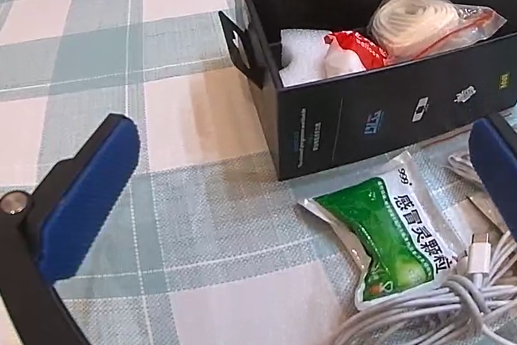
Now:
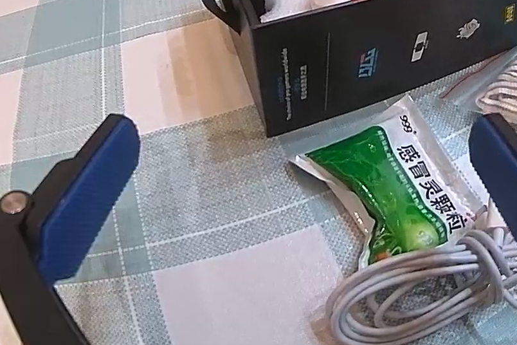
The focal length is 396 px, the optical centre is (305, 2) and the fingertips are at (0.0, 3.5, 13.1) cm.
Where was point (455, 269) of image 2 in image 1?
[439, 309]
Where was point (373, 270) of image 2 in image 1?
[369, 305]
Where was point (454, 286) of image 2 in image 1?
[438, 323]
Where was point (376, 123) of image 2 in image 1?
[377, 175]
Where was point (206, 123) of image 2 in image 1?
[223, 164]
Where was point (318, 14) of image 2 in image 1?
[335, 82]
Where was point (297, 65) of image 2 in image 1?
[312, 122]
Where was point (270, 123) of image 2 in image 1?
[282, 168]
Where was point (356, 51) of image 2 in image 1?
[364, 112]
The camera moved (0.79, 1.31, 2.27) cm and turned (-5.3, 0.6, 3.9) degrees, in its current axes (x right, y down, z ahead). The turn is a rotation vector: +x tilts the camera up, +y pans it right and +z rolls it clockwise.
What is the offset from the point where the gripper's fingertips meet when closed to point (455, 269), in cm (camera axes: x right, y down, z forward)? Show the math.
Same point in image 1: (439, 309)
Lens distortion: too large to triangulate
Depth ≈ 10.8 cm
Right of the camera ≈ 5.2 cm
Down from the camera ≈ 9.4 cm
From the fingertips = (right, down, depth) − fingertips = (5.2, 9.4, 10.8) − (0.0, 3.5, 13.1) = (5.2, 5.9, -2.3) cm
Would the fingertips close on that exact spot? no
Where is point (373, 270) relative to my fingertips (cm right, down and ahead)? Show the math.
Same point in image 1: (369, 305)
Lens distortion: too large to triangulate
Depth ≈ 11.1 cm
Right of the camera ≈ 2.3 cm
Down from the camera ≈ 9.1 cm
From the fingertips = (right, down, depth) − fingertips = (2.3, 9.1, 11.1) − (0.0, 3.5, 13.1) = (2.3, 5.6, -2.0) cm
Would the fingertips close on that exact spot? no
